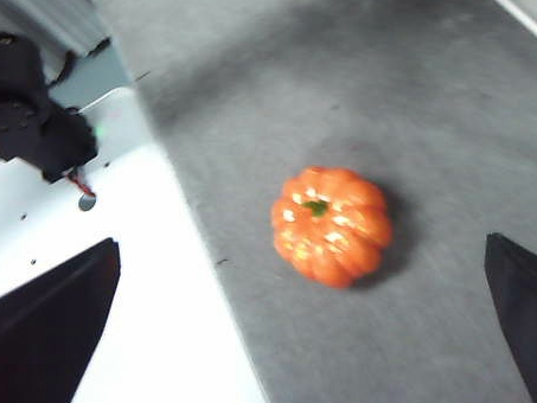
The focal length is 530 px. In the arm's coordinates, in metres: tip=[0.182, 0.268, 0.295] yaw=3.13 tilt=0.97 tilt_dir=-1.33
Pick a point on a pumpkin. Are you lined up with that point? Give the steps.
Pumpkin: pixel (331, 224)
Where the gripper would land, going straight down: (445, 386)
Gap right in the image ≈ -0.056 m
Gap up in the image ≈ 0.093 m
Image right, in the arm's axes = (cos(yaw), sin(yaw)) = (cos(3.13), sin(3.13)) = (-1.000, 0.012)
Image up, in the arm's axes = (-sin(yaw), cos(yaw)) = (-0.012, -1.000)
Move = gap right × image right + gap up × image up = -0.056 × (-1.000, 0.012) + 0.093 × (-0.012, -1.000) = (0.055, -0.094) m
New position = tip + move = (0.182, 0.268) + (0.055, -0.094) = (0.237, 0.174) m
Distance to move = √(0.055² + (-0.094)²) = 0.109 m
Lined up (within 0.02 m)? 0.109 ≥ 0.02, so no
